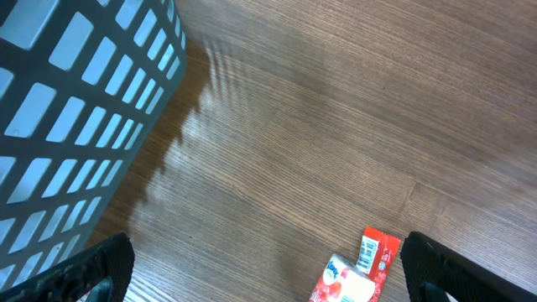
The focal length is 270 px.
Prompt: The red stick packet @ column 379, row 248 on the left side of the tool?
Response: nope

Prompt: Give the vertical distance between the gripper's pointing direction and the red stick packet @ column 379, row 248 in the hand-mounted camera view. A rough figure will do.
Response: 13 cm down

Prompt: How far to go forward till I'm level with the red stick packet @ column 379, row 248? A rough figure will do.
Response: 13 cm

